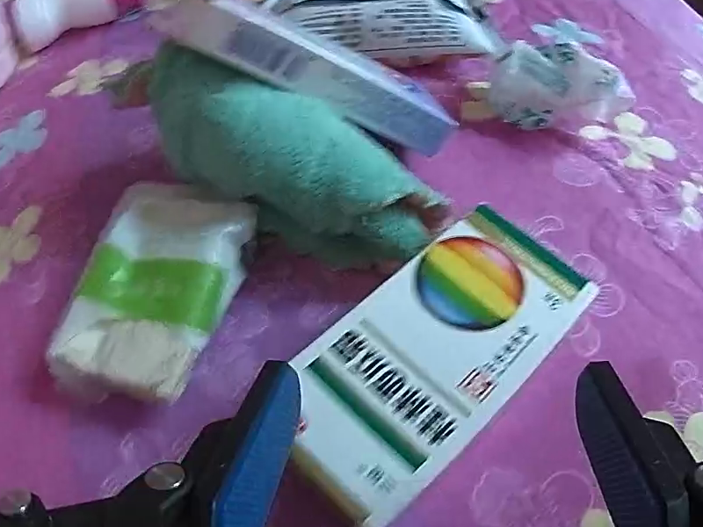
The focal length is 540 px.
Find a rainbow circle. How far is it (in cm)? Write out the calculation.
Location: (470, 284)
Edges: (421, 260), (517, 307)
Size in pixels = sqrt((517 - 421)**2 + (307 - 260)**2) = 107 px
Real size ~ 3.3 cm
Depth = focal length * real size / size in pixels = 540 * 3.3 / 107 = 16.7 cm
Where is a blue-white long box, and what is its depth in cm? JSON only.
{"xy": [304, 68], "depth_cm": 17.4}
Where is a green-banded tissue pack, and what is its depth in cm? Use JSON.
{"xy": [144, 297], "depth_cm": 15.6}
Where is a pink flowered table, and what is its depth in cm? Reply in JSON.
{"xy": [699, 245], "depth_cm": 22.0}
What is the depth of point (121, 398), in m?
0.152
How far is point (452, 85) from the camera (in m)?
0.267
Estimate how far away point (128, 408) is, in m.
0.151
